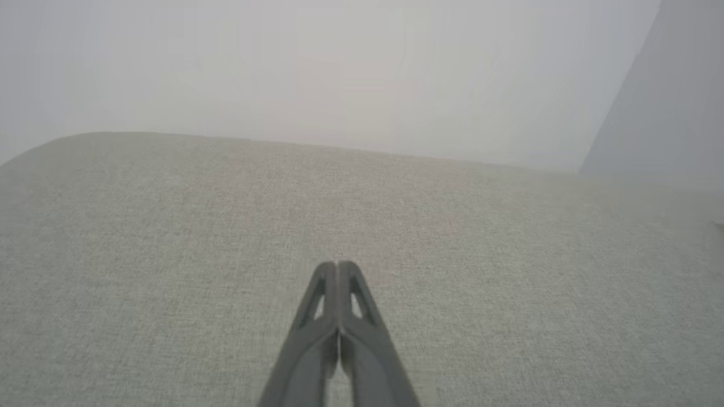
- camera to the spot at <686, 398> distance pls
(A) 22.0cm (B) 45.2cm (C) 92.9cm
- (A) 22.0cm
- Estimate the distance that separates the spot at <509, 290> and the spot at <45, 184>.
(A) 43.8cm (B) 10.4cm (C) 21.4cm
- (A) 43.8cm
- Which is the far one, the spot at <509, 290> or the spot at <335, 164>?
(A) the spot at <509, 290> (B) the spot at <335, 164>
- (B) the spot at <335, 164>
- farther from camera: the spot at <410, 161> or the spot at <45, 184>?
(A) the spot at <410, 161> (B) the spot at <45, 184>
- (A) the spot at <410, 161>
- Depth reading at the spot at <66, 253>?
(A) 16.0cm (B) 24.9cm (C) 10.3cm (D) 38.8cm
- (B) 24.9cm
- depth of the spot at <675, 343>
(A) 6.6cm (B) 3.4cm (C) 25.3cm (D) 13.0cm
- (C) 25.3cm
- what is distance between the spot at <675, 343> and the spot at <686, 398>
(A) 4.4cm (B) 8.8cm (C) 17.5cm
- (A) 4.4cm
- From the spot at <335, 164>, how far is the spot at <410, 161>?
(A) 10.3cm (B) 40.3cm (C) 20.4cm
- (A) 10.3cm
